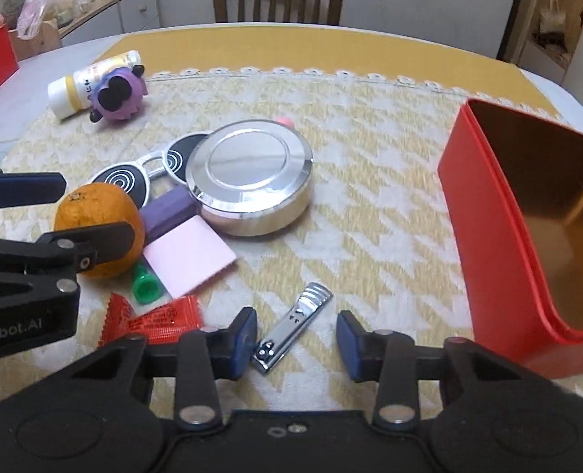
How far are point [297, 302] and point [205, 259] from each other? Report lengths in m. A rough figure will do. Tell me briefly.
0.05 m or so.

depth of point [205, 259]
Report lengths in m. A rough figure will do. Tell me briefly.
Roughly 0.18 m.

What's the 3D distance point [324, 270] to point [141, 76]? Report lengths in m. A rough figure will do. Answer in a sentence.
That's roughly 0.25 m.

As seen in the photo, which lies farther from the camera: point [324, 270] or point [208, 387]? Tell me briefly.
Point [324, 270], I'd say.

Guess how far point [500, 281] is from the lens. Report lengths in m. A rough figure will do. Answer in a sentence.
Its depth is about 0.14 m.

